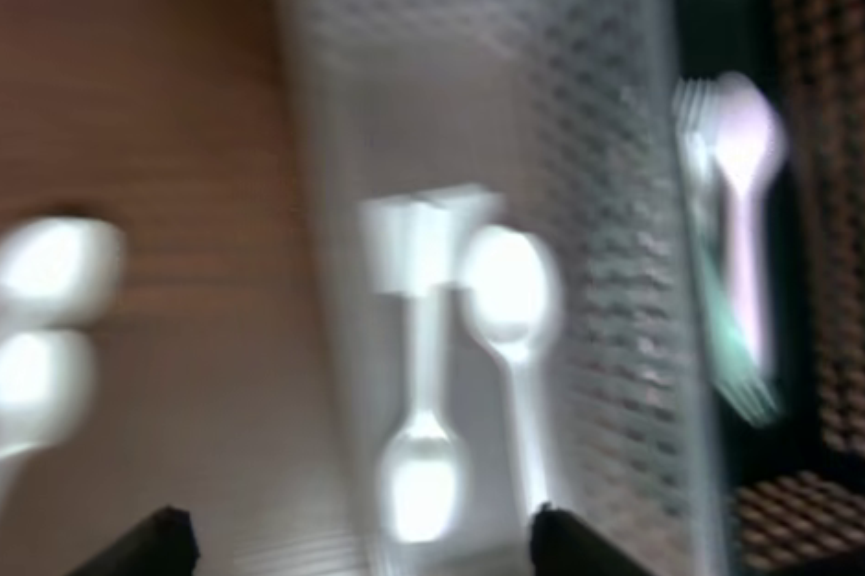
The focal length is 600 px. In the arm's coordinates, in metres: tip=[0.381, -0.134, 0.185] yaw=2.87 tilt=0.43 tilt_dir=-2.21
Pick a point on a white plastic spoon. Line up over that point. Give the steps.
White plastic spoon: at (26, 391)
Spot straight below the gripper: (286, 372)
Error right in the picture ≈ -0.116 m
Error up in the picture ≈ -0.006 m
Picture right, in the arm's axes = (cos(yaw), sin(yaw)) = (cos(2.87), sin(2.87)) = (-0.963, 0.268)
Picture up, in the arm's axes = (-sin(yaw), cos(yaw)) = (-0.268, -0.963)
Move = error right × picture right + error up × picture up = -0.116 × (-0.963, 0.268) + (-0.006) × (-0.268, -0.963) = (0.113, -0.025) m
Target = tip + move = (0.381, -0.134) + (0.113, -0.025) = (0.494, -0.159) m
Length of the move = √(0.113² + (-0.025)²) = 0.116 m
Already lined up (within 0.02 m)? 0.116 ≥ 0.02, so no
